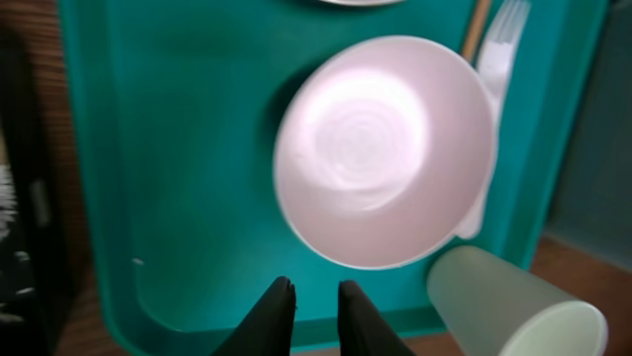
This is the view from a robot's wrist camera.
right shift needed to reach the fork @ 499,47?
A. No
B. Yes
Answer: B. Yes
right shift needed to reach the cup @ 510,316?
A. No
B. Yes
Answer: B. Yes
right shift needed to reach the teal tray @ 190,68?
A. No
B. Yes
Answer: A. No
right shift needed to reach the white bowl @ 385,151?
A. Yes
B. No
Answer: A. Yes
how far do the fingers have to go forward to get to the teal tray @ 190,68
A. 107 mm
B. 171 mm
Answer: A. 107 mm
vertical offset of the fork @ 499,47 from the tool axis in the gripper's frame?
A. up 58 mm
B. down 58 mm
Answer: A. up 58 mm
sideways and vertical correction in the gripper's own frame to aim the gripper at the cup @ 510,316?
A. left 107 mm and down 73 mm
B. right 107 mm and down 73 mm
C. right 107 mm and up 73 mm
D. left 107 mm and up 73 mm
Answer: B. right 107 mm and down 73 mm
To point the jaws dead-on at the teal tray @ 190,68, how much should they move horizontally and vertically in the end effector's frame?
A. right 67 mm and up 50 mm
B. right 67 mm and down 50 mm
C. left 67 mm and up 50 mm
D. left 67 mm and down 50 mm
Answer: C. left 67 mm and up 50 mm
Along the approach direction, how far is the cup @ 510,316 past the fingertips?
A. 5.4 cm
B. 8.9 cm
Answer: A. 5.4 cm
